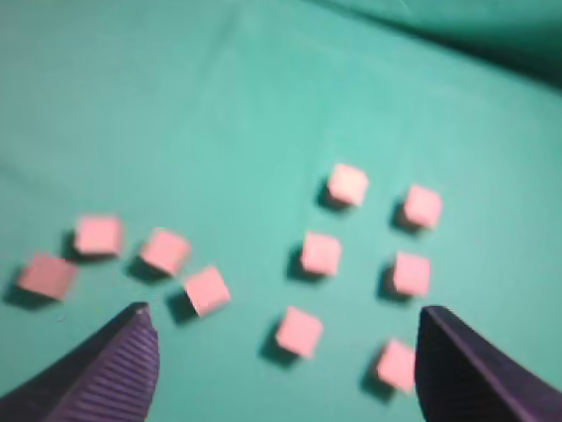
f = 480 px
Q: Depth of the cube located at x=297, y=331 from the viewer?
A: I'd estimate 0.412 m.
